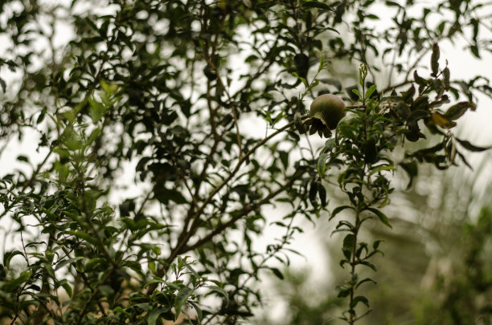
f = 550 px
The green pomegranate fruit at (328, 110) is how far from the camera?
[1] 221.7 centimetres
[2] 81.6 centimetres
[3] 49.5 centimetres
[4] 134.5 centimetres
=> 2
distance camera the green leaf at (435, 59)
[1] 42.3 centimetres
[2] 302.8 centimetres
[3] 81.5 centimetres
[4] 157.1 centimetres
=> 3
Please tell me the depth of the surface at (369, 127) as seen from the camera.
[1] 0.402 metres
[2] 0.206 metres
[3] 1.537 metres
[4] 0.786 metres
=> 4
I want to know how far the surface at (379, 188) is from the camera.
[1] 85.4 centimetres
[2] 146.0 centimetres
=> 1
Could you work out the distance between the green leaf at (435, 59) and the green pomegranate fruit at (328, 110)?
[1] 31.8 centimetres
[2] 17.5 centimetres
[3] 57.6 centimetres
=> 2
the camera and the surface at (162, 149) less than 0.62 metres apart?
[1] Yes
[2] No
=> 2
